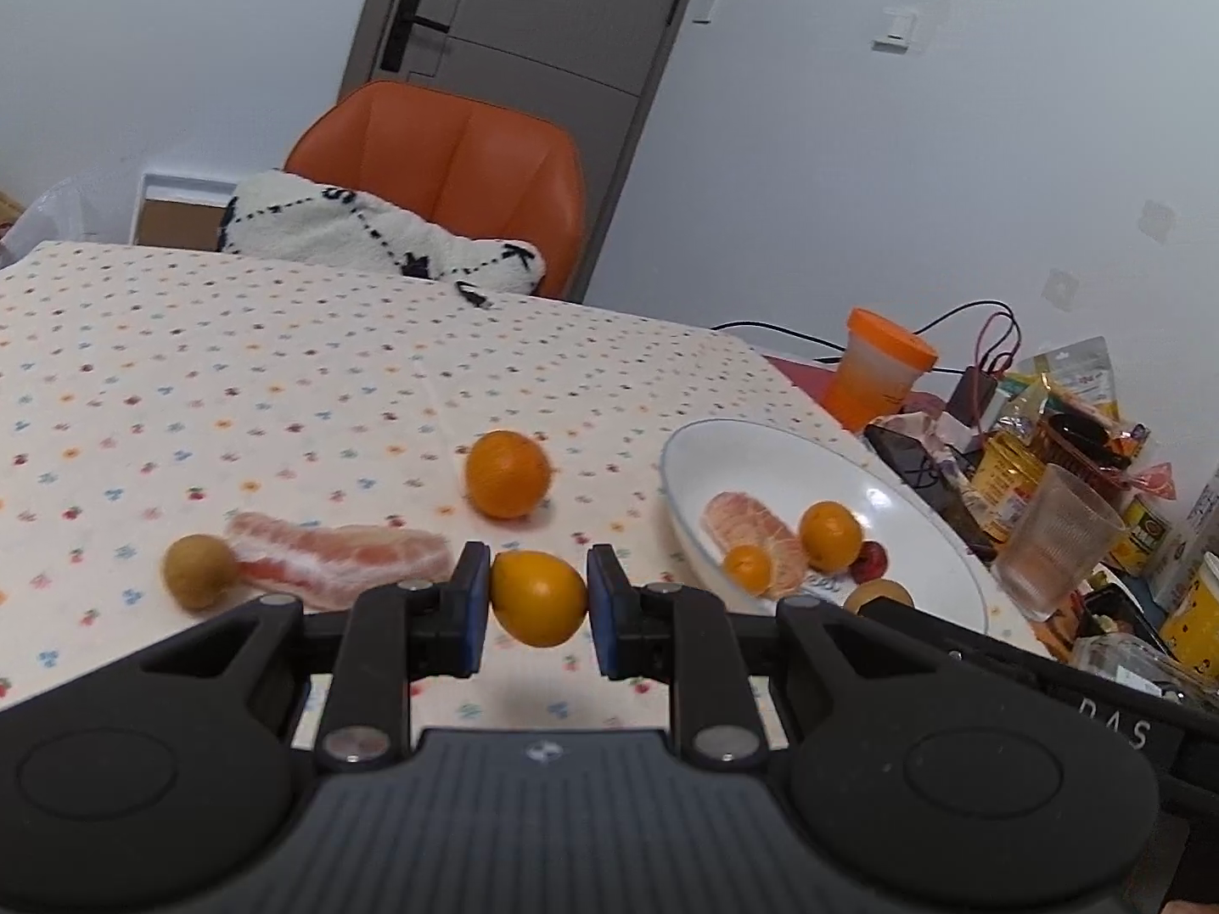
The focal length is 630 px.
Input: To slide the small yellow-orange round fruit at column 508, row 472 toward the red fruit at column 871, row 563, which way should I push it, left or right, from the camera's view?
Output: right
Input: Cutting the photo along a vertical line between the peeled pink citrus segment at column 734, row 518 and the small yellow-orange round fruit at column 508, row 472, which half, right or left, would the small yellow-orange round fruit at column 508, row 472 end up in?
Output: left
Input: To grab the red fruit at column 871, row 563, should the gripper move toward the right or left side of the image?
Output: right
